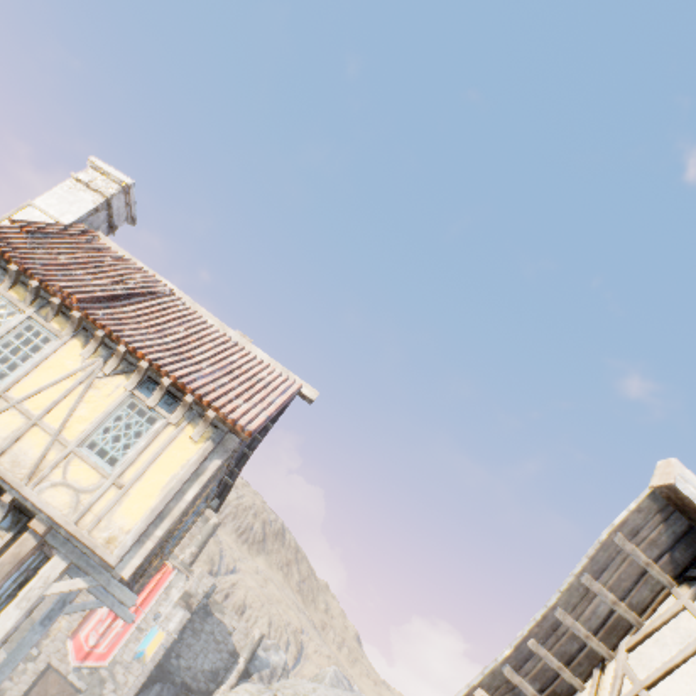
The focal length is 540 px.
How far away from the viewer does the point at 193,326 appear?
1240 centimetres

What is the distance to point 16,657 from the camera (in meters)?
9.29

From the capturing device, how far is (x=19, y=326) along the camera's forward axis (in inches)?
369

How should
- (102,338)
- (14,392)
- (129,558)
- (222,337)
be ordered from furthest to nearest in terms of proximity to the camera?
(222,337) → (102,338) → (14,392) → (129,558)

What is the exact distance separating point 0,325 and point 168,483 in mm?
4272

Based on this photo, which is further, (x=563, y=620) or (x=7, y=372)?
(x=7, y=372)

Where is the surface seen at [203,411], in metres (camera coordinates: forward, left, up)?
(9.73, 2.70, -1.19)

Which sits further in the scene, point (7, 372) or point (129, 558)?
point (7, 372)

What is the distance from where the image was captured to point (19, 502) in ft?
27.5

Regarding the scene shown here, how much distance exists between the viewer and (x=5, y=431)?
8378 millimetres

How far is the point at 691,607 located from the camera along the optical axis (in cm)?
520

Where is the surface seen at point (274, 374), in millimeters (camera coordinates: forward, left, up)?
(12845, 1822, -652)

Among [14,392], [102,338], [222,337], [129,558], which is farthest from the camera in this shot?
[222,337]

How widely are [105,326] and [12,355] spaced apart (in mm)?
1660

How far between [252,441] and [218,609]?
36.7m

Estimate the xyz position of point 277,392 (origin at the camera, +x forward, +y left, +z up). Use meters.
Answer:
(11.94, 1.62, -1.02)

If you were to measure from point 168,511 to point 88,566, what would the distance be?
57.7 inches

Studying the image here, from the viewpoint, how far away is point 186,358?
1076 centimetres

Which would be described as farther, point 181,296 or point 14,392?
point 181,296

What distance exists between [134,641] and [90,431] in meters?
35.9

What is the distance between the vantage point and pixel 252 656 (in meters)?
42.6

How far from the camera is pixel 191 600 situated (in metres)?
39.5

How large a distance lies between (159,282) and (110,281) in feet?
5.52
